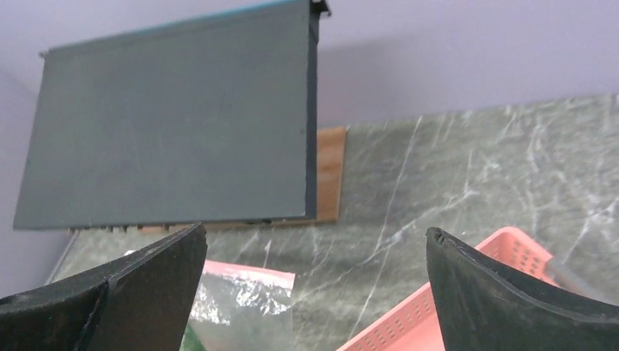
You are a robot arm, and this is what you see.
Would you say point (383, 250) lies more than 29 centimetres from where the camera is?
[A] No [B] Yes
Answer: [B]
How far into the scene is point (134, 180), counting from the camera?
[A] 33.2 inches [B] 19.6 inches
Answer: [B]
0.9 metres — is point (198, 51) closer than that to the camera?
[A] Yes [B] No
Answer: [A]
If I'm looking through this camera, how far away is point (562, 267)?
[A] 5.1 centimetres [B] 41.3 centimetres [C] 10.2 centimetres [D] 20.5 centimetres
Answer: [B]
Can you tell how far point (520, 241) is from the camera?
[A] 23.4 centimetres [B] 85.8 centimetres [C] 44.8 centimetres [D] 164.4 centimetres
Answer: [C]
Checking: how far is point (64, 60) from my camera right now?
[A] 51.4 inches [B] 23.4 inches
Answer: [B]
